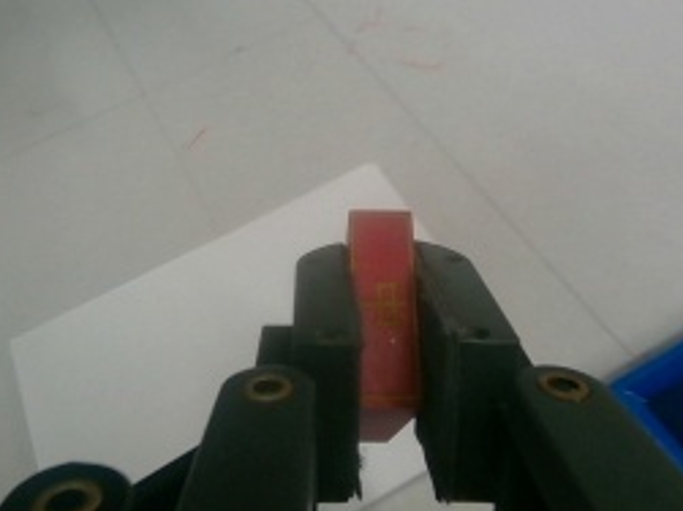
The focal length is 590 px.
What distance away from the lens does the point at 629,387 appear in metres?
0.161

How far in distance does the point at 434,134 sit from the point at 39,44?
20.5cm

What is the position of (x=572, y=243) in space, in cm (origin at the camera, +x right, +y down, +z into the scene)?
(7.9, -0.4, 20.6)

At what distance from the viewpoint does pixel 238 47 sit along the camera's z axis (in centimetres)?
27.7

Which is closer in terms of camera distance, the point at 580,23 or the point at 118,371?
the point at 118,371

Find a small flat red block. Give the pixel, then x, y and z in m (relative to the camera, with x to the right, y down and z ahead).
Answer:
(382, 313), at (0.007, 0.009, 0.096)

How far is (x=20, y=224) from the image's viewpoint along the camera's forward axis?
234 mm

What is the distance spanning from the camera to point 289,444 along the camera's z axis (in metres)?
0.062

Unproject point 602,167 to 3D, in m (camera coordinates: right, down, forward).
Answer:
(0.096, -0.033, 0.221)

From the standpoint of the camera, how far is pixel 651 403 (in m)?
0.160

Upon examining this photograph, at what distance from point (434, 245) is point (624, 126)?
0.158m

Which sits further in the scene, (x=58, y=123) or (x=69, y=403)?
(x=58, y=123)

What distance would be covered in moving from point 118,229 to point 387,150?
0.361ft

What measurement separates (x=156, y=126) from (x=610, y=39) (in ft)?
0.654

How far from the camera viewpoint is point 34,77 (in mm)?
280

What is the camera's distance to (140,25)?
0.292 meters

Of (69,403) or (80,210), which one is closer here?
(69,403)

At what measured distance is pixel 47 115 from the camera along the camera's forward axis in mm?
265
